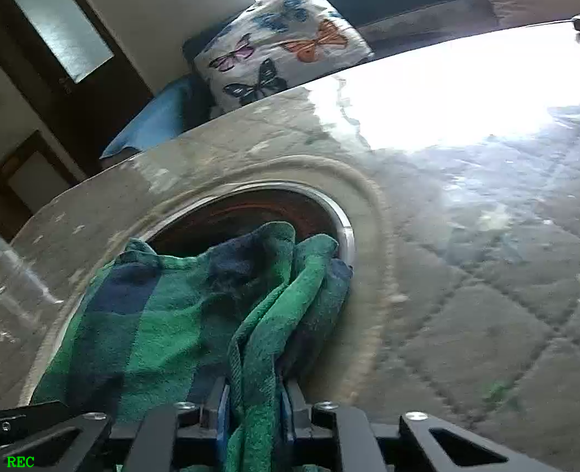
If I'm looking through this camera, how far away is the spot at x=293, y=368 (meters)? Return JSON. {"result_m": 0.143}
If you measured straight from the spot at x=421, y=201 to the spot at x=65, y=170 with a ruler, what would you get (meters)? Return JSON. {"result_m": 2.951}
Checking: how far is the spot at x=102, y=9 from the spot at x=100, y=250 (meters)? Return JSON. {"result_m": 2.048}
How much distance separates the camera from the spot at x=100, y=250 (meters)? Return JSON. {"result_m": 0.412}
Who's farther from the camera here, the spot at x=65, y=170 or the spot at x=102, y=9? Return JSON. {"result": "spot at x=65, y=170"}
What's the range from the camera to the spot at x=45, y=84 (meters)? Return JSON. {"result_m": 2.347}
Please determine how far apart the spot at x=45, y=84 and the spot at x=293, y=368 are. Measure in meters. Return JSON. {"result_m": 2.996}
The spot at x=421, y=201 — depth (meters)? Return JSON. {"result_m": 0.241}
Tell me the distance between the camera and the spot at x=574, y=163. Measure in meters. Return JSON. {"result_m": 0.205}
